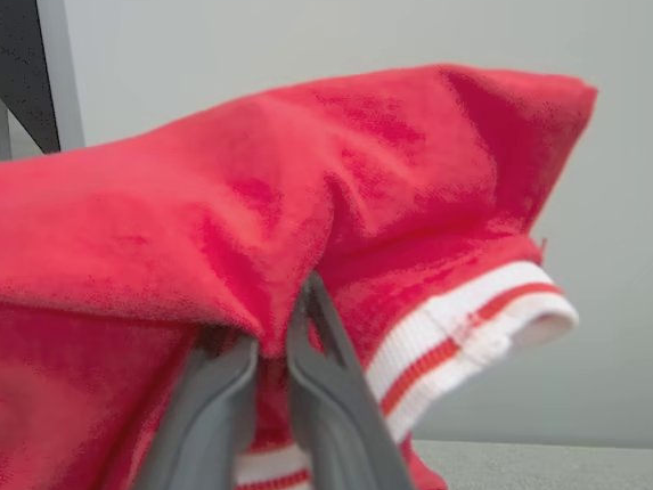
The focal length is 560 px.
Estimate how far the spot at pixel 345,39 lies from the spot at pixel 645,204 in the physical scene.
Around 12.9 inches
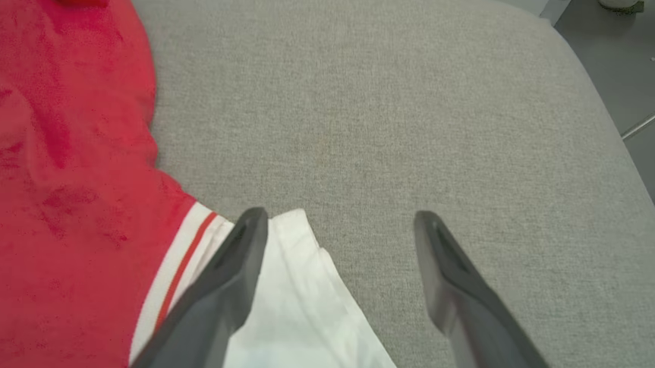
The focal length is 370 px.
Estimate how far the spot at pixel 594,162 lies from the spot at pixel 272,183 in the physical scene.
Around 9.1 inches
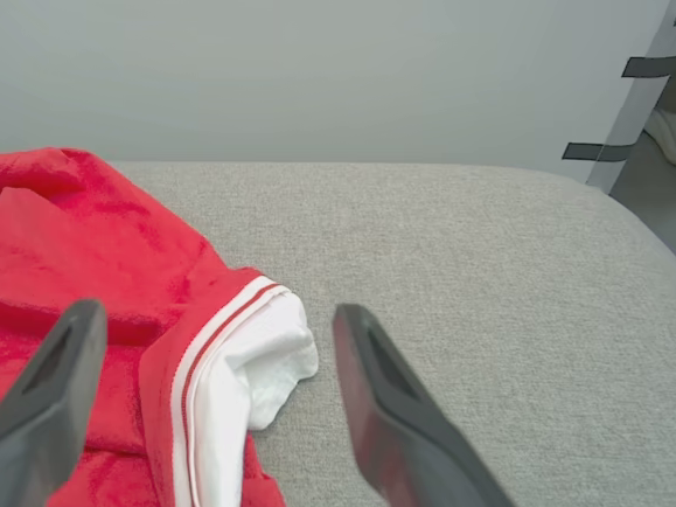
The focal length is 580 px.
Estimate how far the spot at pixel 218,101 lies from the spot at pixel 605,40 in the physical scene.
Around 14.6 inches
